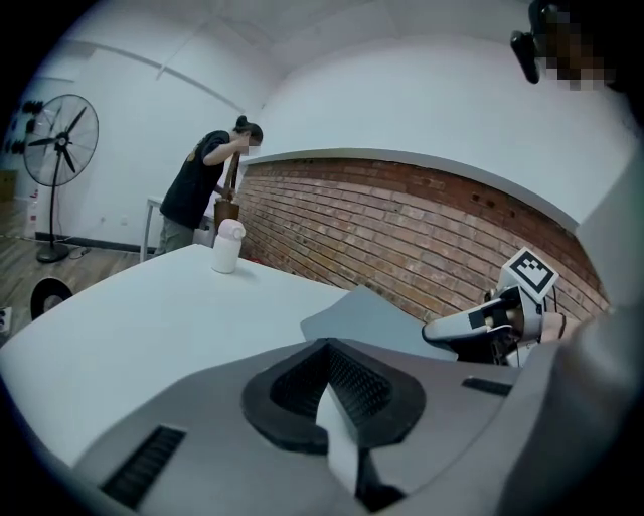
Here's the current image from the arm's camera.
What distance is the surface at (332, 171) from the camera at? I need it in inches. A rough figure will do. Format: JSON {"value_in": 37}
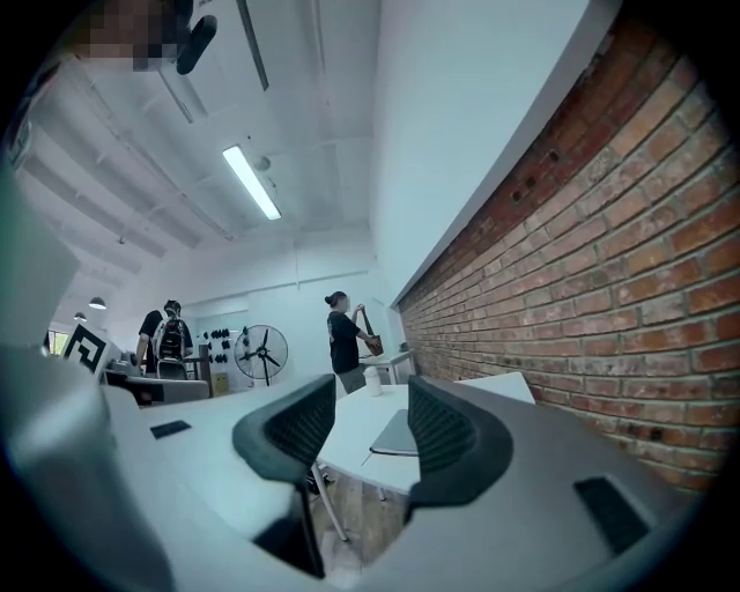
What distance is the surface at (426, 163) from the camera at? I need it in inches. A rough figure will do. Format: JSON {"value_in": 30}
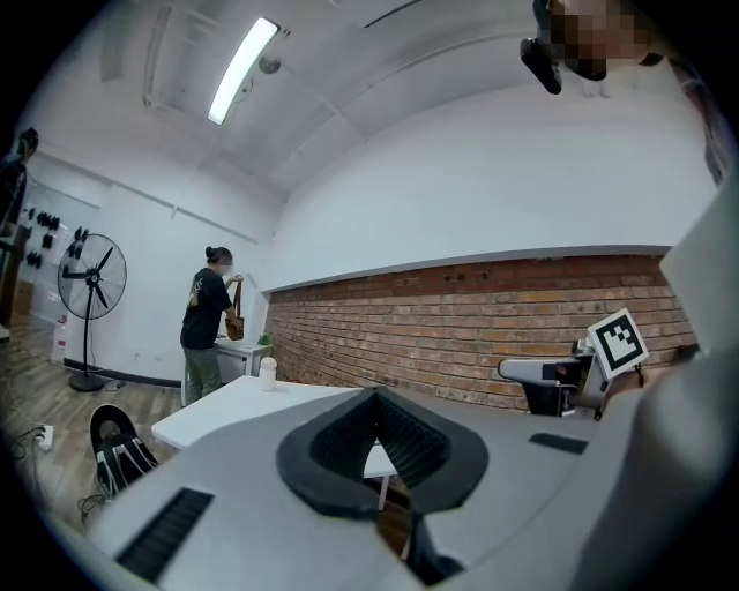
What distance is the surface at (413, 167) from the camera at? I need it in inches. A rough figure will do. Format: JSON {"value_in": 41}
